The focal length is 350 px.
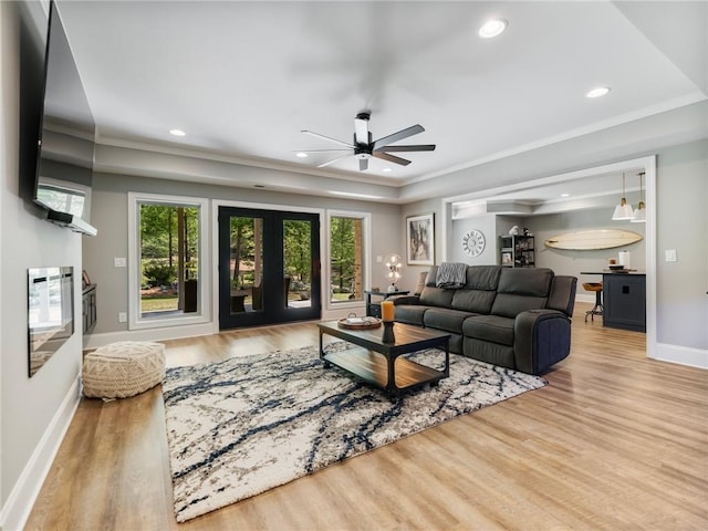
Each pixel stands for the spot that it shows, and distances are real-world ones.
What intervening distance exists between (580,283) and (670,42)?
26.8 feet

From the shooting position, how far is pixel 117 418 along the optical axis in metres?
2.56

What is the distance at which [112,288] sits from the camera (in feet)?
15.5

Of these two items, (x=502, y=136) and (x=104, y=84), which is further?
(x=502, y=136)

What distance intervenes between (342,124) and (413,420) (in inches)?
122

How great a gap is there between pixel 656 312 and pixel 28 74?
5.75 metres

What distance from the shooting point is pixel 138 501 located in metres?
1.68

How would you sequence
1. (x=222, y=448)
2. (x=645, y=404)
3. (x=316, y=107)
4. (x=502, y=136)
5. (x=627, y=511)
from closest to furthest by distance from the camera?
(x=627, y=511) < (x=222, y=448) < (x=645, y=404) < (x=316, y=107) < (x=502, y=136)

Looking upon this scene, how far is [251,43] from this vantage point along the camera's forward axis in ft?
7.93

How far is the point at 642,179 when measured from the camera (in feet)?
21.0

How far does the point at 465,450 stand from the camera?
2.07 m

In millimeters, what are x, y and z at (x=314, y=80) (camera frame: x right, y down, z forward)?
(-332, -1566, 2920)

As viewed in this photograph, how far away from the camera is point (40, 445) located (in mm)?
1854

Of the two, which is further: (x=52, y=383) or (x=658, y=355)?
(x=658, y=355)

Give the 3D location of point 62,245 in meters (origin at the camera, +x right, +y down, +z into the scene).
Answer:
(-2.06, -0.14, 2.44)

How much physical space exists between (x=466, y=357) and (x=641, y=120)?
10.1 feet

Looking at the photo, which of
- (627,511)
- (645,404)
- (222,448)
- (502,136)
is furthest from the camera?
(502,136)

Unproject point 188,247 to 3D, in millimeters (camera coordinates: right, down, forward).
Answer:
(-3456, -381, 7219)

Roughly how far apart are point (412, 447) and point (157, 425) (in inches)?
70.2

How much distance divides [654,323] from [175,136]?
6026 mm

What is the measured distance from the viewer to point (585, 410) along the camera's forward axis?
2.59m

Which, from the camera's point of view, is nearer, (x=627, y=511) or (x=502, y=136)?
(x=627, y=511)

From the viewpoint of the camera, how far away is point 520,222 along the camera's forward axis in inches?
401
